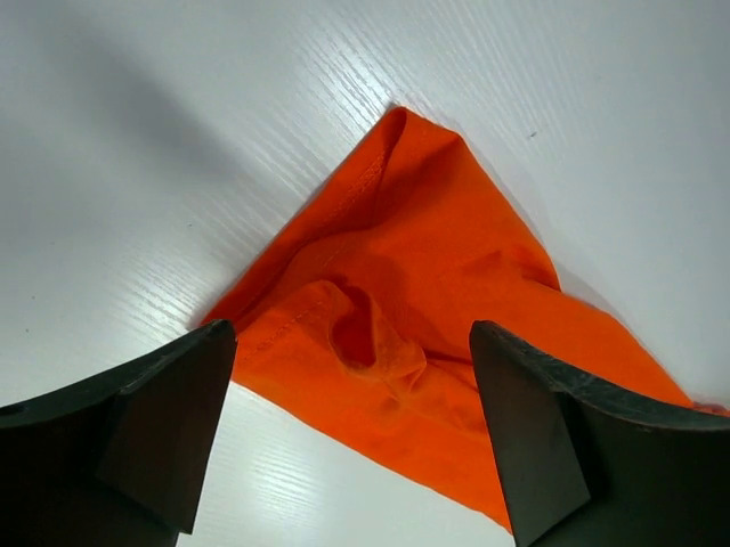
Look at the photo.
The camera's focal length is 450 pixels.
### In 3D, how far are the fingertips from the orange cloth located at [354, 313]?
~4.2cm

